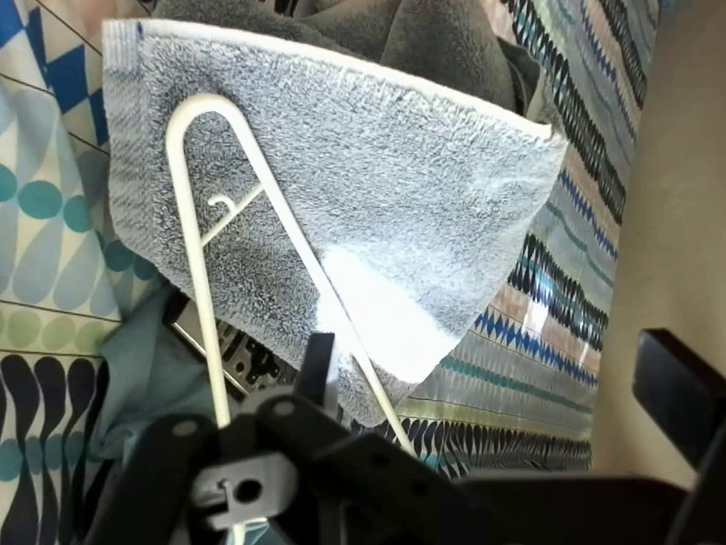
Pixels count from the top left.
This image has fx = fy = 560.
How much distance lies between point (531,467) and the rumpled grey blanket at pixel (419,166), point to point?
~834 mm
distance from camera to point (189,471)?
~96 mm
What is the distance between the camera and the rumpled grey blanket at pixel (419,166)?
~294 mm
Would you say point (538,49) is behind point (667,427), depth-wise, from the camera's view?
yes
